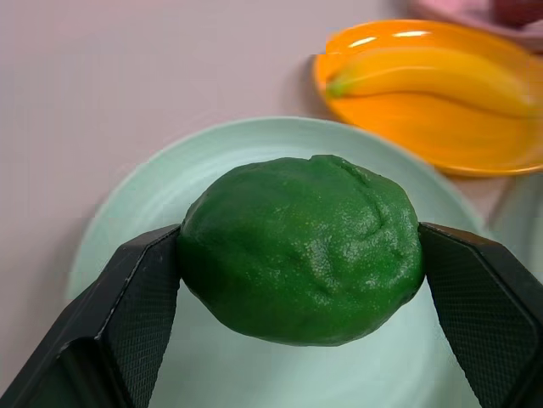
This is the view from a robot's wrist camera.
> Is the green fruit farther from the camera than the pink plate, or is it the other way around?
pink plate
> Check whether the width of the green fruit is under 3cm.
No
